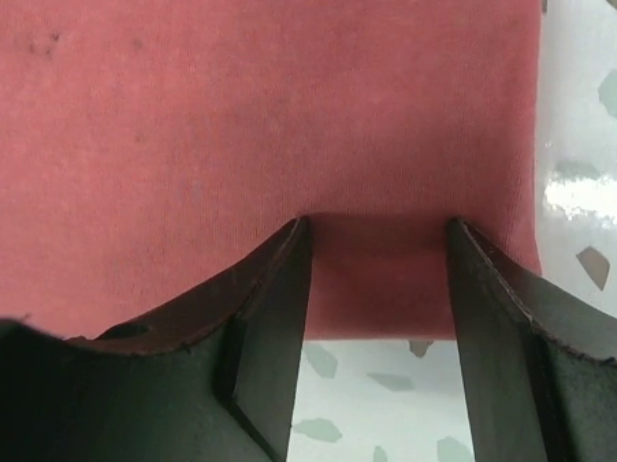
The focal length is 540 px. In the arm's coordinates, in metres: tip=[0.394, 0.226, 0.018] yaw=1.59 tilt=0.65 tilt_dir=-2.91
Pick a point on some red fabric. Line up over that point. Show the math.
Red fabric: pixel (209, 37)
Going straight down, the gripper lands at: (378, 233)
Error right in the image ≈ -0.043 m
Error up in the image ≈ 0.053 m
Image right, in the arm's axes = (cos(yaw), sin(yaw)) = (cos(1.59), sin(1.59)) = (-0.019, 1.000)
Image up, in the arm's axes = (-sin(yaw), cos(yaw)) = (-1.000, -0.019)
Move = error right * image right + error up * image up = -0.043 * (-0.019, 1.000) + 0.053 * (-1.000, -0.019) = (-0.052, -0.044) m
New position = tip + move = (0.394, 0.226) + (-0.052, -0.044) = (0.342, 0.182) m
Distance to move = sqrt((-0.052)^2 + (-0.044)^2) = 0.068 m
Lined up before moving (within 0.02 m)? 0.068 >= 0.02, so no
